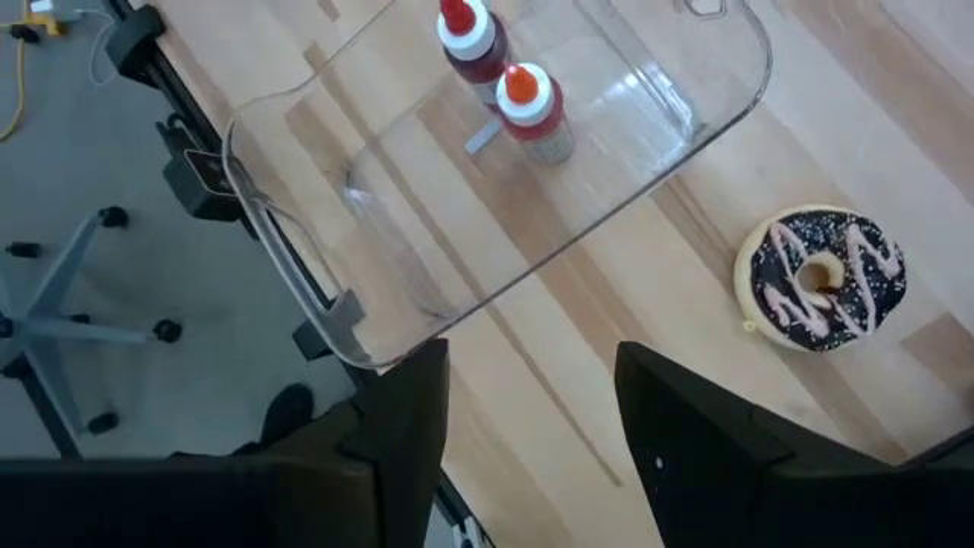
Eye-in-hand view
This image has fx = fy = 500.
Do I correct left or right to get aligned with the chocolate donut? right
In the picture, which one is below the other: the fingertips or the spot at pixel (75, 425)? the spot at pixel (75, 425)
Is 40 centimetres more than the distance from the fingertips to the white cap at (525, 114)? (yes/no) yes
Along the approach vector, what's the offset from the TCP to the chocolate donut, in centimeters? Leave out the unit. 15.3
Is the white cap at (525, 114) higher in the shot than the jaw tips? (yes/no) yes
